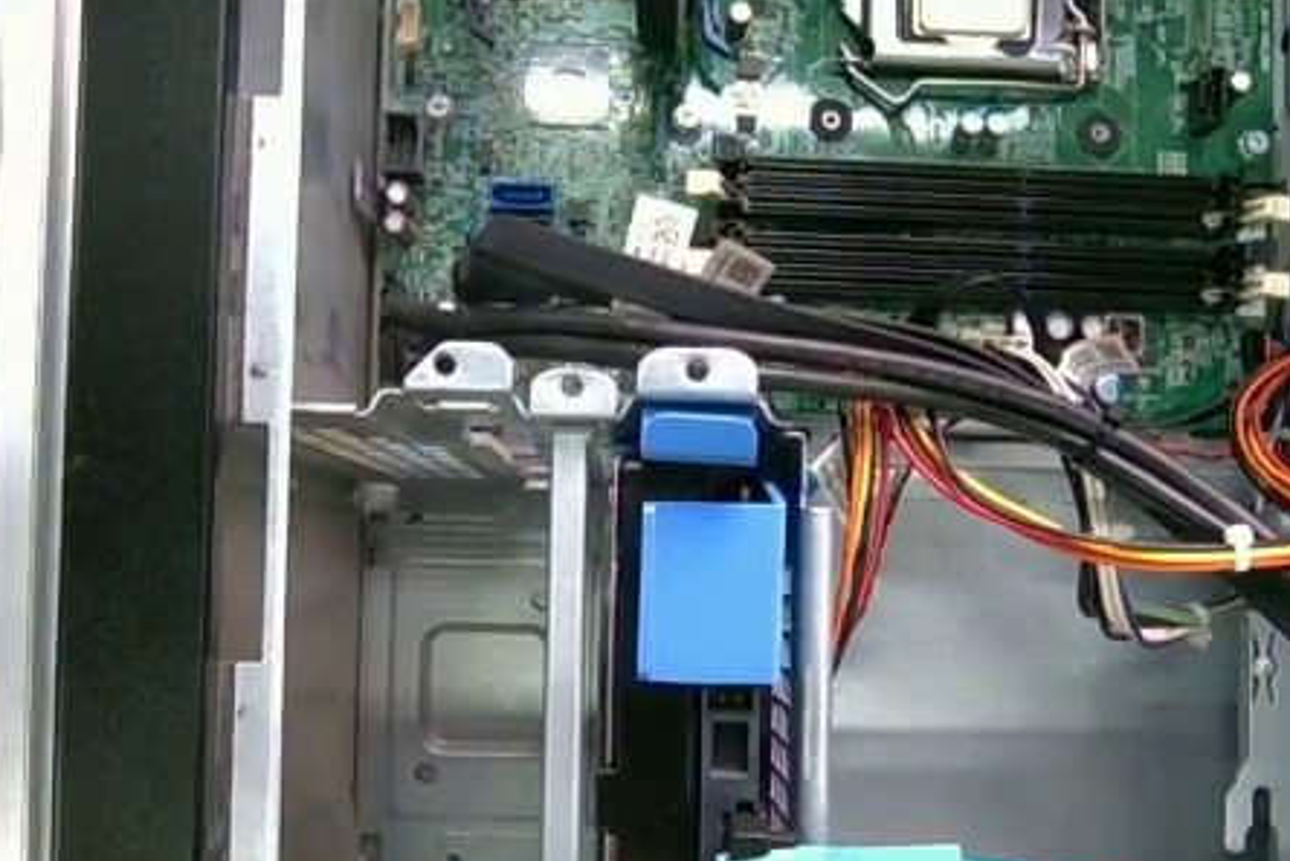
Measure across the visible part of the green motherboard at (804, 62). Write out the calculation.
Actual size ≈ 24.5 cm
Opposite edges: (389, 62), (1274, 62)
Apparent size = 1274 - 389 = 885 px
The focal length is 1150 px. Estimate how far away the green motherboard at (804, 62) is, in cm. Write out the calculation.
Distance = focal length · actual size / apparent size = 1150 · 24.5 / 885 = 31.8 cm
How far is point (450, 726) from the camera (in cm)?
31.4
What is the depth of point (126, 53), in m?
0.147
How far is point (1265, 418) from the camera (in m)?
0.297
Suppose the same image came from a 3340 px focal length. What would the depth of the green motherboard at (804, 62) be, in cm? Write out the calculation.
Distance = focal length · actual size / apparent size = 3340 · 24.5 / 885 = 92.5 cm
